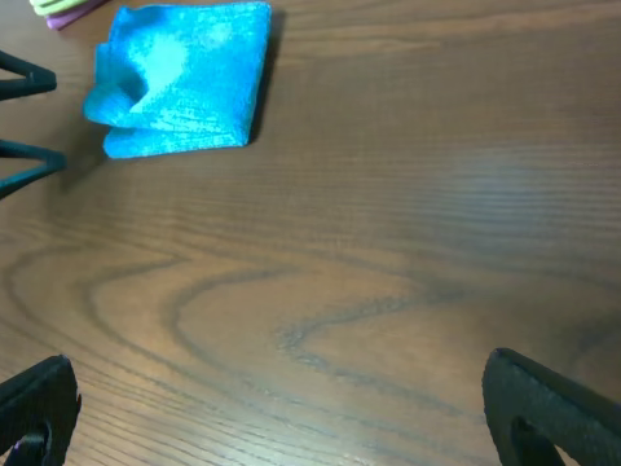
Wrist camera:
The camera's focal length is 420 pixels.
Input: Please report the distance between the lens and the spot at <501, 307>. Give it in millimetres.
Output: ~229 mm
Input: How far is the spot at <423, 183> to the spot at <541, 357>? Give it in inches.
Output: ~4.6 in
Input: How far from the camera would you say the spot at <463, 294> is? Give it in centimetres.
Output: ~23.8 cm
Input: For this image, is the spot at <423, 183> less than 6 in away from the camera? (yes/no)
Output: no
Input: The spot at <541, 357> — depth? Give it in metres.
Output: ~0.215 m
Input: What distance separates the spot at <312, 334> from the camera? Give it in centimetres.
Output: ~25.6 cm
